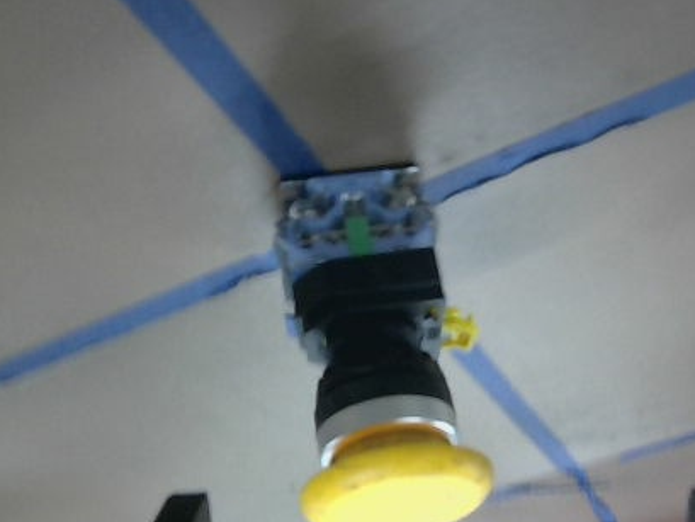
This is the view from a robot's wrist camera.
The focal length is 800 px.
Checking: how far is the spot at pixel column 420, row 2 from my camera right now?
About 5.9 in from the camera.
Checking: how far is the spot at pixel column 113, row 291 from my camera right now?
About 8.4 in from the camera.
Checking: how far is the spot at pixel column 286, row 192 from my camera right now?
About 7.4 in from the camera.
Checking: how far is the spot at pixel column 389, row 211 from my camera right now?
About 7.3 in from the camera.
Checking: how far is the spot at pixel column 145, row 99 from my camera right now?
About 6.4 in from the camera.
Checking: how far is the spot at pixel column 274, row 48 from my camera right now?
About 6.1 in from the camera.
